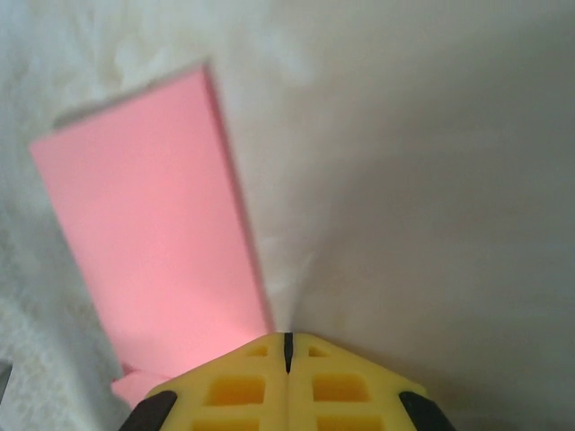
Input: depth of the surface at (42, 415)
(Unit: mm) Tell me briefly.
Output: From where the picture was taken, the surface at (42, 415) is about 325 mm away.
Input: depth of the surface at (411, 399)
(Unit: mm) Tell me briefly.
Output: From where the picture was taken, the surface at (411, 399) is about 61 mm away.
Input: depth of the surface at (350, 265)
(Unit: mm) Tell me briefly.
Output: From where the picture was taken, the surface at (350, 265) is about 78 mm away.
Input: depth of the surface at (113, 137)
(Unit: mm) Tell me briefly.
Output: From where the picture was taken, the surface at (113, 137) is about 120 mm away.
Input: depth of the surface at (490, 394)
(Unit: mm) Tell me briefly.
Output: From where the picture was taken, the surface at (490, 394) is about 67 mm away.
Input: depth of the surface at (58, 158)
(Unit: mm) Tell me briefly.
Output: From where the picture was taken, the surface at (58, 158) is about 149 mm away.
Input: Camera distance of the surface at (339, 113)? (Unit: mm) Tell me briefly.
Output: Measured from the camera, the surface at (339, 113) is 70 mm away.
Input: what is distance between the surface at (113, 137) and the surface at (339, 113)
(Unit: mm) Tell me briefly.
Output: The surface at (339, 113) lies at a distance from the surface at (113, 137) of about 86 mm.
